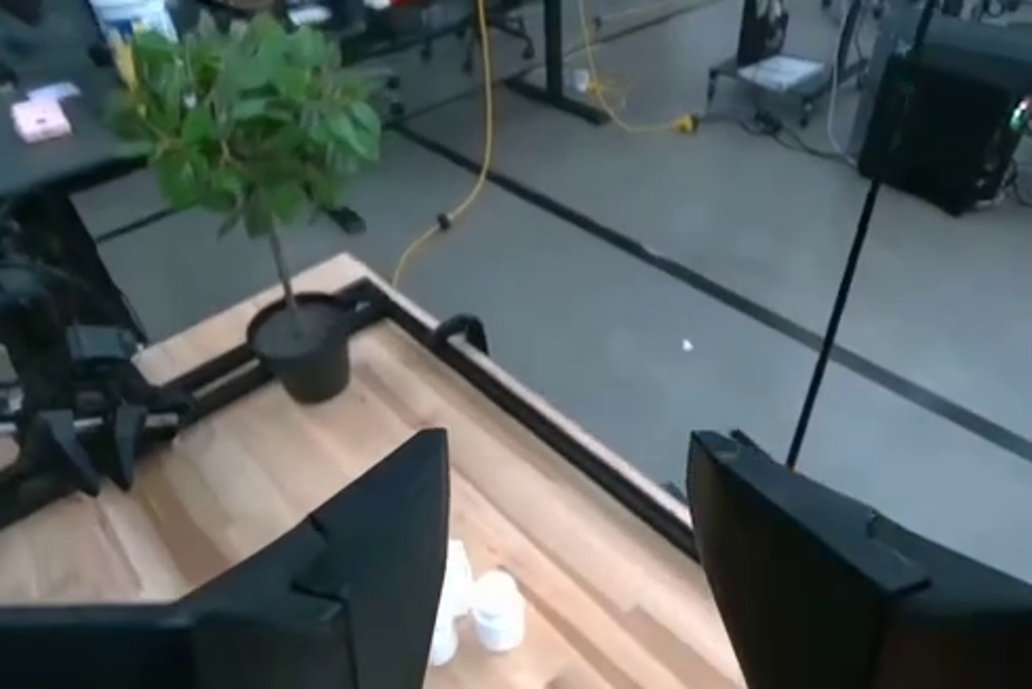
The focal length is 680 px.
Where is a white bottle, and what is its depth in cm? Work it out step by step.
Position in the image: (498, 601)
Opposite edges: (470, 612), (525, 612)
Apparent size = 525 - 470 = 55 px
True size ≈ 4.7 cm
Distance = focal length · true size / apparent size = 680 · 4.7 / 55 = 58.1 cm
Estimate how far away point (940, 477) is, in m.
1.71
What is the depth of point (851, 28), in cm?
332.4
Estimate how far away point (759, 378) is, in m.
2.02
